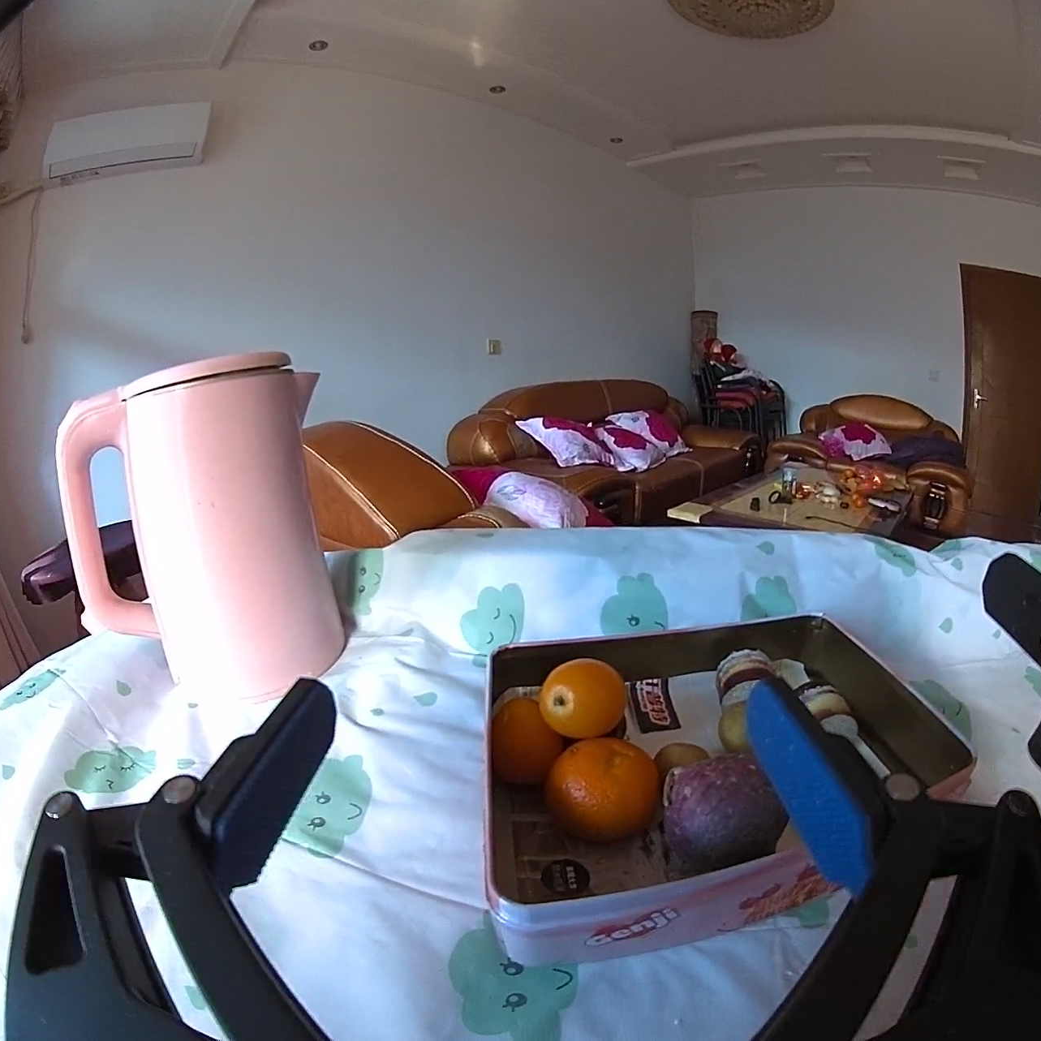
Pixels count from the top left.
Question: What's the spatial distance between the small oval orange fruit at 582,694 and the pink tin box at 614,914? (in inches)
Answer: 3.7 in

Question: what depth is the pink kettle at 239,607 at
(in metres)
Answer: 0.264 m

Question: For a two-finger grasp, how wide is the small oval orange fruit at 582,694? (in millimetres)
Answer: 36 mm

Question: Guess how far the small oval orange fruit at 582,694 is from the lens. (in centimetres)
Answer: 19.5 cm

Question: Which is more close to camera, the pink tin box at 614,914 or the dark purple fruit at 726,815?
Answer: The pink tin box

